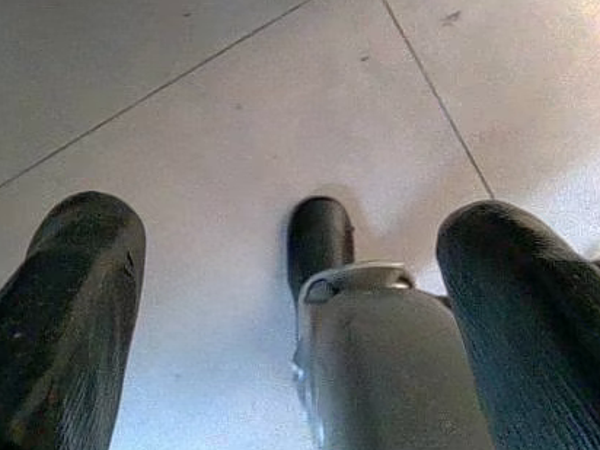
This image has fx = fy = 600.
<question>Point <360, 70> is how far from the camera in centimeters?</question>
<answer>60.7 cm.</answer>
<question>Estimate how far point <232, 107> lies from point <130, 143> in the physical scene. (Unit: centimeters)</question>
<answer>11.4 cm.</answer>
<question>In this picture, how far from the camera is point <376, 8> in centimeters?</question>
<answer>60.1 cm.</answer>
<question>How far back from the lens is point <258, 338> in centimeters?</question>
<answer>63.3 cm.</answer>
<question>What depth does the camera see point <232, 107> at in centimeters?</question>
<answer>60.8 cm.</answer>
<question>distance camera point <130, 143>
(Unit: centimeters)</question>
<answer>60.9 cm.</answer>
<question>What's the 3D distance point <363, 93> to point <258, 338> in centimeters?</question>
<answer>27.7 cm.</answer>
